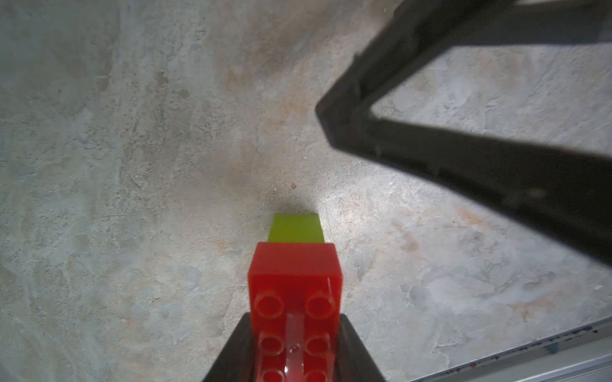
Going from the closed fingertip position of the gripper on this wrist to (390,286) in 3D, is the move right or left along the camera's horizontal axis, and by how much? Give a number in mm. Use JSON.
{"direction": "right", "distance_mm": 71}

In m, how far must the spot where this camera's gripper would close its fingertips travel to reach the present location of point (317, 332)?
0.03

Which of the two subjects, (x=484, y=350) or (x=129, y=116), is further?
(x=484, y=350)

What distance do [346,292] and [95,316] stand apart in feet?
0.66

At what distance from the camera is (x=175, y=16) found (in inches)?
4.13

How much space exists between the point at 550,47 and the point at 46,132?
27.7 cm

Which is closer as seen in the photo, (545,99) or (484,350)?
(545,99)

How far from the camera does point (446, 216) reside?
14.4cm

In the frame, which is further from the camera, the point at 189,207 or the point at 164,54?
the point at 189,207

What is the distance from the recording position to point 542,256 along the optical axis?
155mm

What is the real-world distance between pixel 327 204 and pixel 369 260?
5.2 centimetres

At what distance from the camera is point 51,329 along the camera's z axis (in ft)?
0.57

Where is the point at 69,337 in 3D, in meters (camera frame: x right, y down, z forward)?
(-0.191, 0.107, 0.178)

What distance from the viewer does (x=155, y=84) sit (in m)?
0.12

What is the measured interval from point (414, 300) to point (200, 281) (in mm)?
165

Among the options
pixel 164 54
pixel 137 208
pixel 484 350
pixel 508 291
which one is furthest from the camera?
pixel 484 350

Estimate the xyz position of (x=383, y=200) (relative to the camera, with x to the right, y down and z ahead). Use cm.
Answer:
(5.6, 0.0, 13.9)

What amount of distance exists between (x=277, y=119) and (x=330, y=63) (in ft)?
0.13

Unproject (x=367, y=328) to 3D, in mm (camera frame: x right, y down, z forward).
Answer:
(58, 99, 178)

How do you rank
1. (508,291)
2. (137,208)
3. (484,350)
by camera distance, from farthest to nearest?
(484,350) → (508,291) → (137,208)

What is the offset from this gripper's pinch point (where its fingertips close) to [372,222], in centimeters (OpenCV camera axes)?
(5.1, -3.7, 4.9)

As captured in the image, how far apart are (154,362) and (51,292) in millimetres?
96

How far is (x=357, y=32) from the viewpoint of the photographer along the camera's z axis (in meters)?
0.11

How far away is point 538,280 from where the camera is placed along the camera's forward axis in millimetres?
162

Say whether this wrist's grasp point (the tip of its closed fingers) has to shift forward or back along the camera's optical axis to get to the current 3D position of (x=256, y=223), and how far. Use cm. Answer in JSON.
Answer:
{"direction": "forward", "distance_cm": 4.9}

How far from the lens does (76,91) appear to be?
0.12 m

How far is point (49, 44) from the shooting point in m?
0.11
